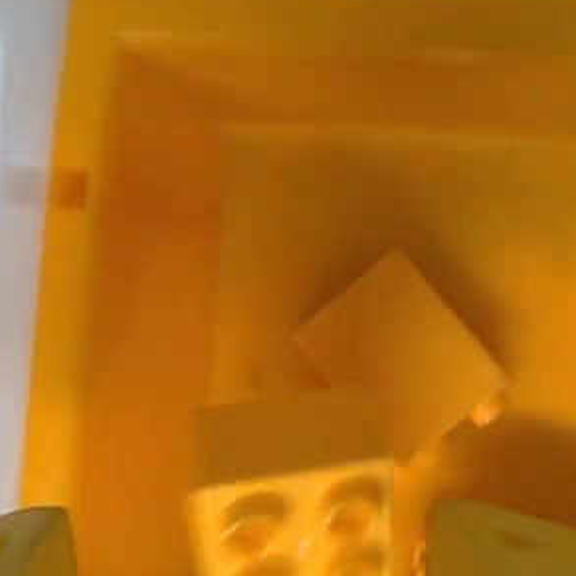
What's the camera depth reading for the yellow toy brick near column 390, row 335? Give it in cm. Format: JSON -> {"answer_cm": 17.4}
